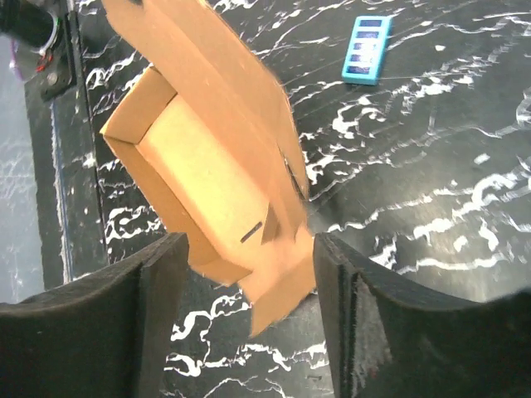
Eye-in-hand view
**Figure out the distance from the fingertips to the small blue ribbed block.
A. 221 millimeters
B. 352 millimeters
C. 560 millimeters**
A.

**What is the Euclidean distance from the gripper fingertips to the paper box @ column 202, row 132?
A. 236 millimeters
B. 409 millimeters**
A.

